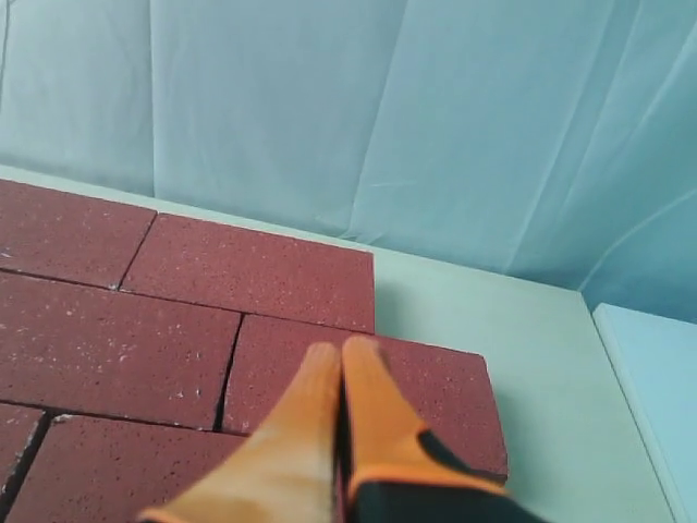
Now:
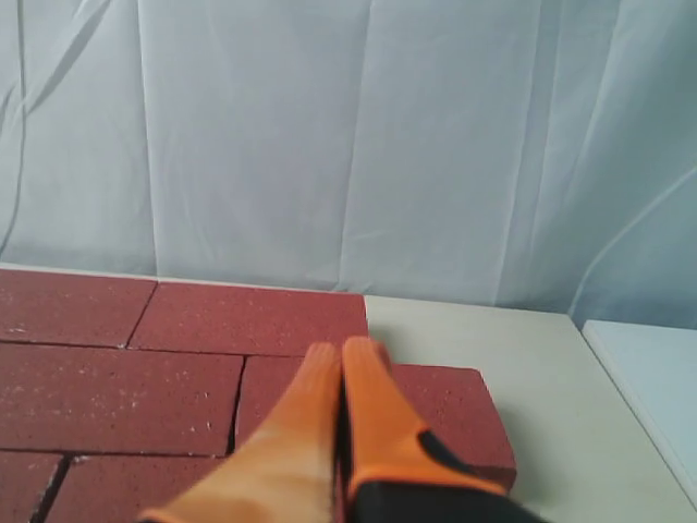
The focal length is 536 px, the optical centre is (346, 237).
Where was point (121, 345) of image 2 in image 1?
[113, 286]
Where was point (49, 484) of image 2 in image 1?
[28, 444]
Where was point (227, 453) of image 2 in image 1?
[214, 427]
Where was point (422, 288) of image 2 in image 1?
[434, 245]
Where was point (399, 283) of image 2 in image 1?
[411, 238]
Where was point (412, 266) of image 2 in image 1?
[428, 223]
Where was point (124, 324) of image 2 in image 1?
[117, 261]
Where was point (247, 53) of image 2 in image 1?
out of view
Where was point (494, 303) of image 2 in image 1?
[507, 271]
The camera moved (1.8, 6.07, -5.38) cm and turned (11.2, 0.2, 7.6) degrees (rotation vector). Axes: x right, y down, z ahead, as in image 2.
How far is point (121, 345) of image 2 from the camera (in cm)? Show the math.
In image 1: (113, 286)
Lens distortion: small
With the camera's turn undone = (113, 286) rotated by (-11.2, -0.2, -7.6) degrees = (117, 427)
Shift in y = 427 − 345 = 82 px
Pixels from centre = 427 − 237 = 190 px
Depth = (focal length × move down − pixels from centre × move ahead) ÷ shift = (536 × 6.07 − 190 × (-5.38)) ÷ 82 = (3253.52 − (-1022.2)) ÷ 82 = 4275.72 ÷ 82 = 52.1 cm
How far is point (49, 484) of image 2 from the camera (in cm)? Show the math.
In image 1: (28, 444)
Lens distortion: small
With the camera's turn undone = (28, 444) rotated by (-11.2, -0.2, -7.6) degrees = (30, 624)
Shift in y = 624 − 484 = 140 px
Pixels from centre = 624 − 237 = 387 px
Depth = (focal length × move down − pixels from centre × move ahead) ÷ shift = (536 × 6.07 − 387 × (-5.38)) ÷ 140 = (3253.52 − (-2082.06)) ÷ 140 = 5335.58 ÷ 140 = 38.1 cm
